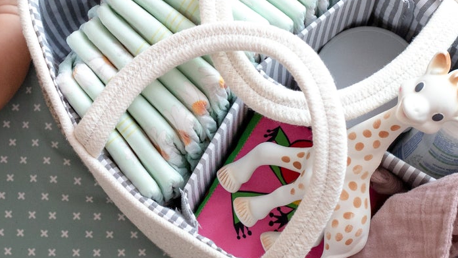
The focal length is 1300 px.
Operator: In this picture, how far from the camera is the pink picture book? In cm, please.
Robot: 95.5 cm
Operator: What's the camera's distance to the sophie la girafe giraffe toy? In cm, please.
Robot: 88.3 cm
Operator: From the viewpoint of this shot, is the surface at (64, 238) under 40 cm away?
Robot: No
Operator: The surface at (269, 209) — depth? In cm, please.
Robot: 93.4 cm
